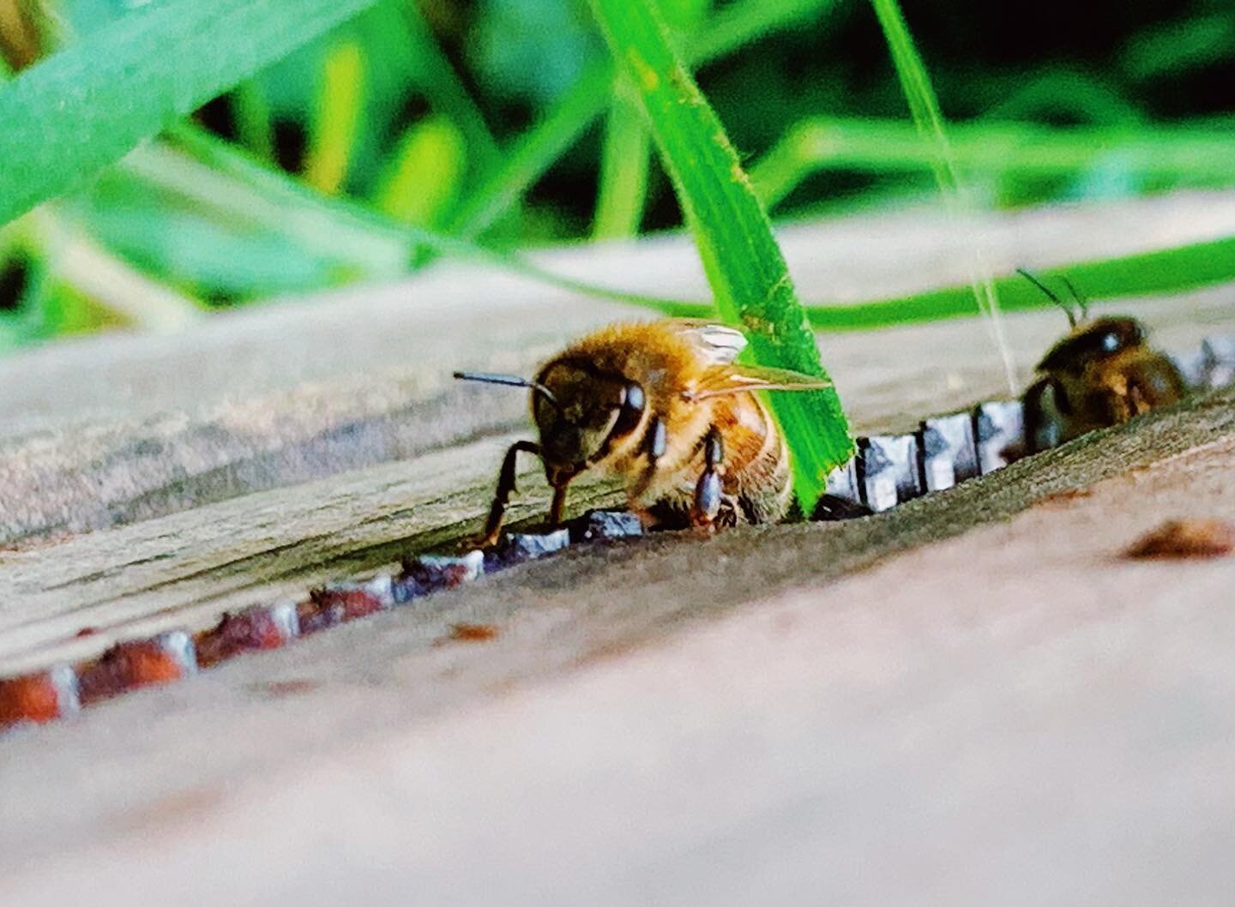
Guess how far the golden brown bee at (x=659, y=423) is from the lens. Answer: Approximately 2.6 in.
